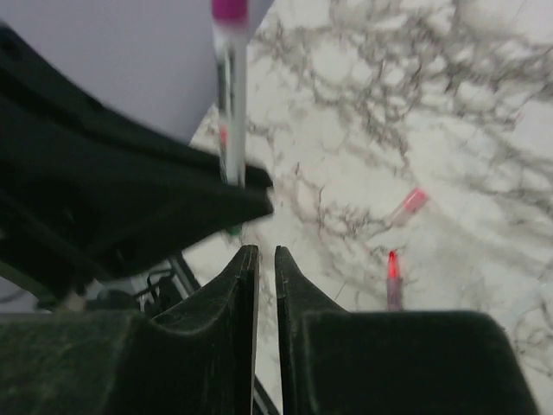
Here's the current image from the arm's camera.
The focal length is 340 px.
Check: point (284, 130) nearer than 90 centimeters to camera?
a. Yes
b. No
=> a. Yes
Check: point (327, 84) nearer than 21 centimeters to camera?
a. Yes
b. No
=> b. No
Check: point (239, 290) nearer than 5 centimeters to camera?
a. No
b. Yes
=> a. No
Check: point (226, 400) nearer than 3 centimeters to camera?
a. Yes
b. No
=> b. No
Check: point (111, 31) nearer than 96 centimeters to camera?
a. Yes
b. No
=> a. Yes
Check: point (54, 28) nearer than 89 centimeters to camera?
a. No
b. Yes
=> b. Yes
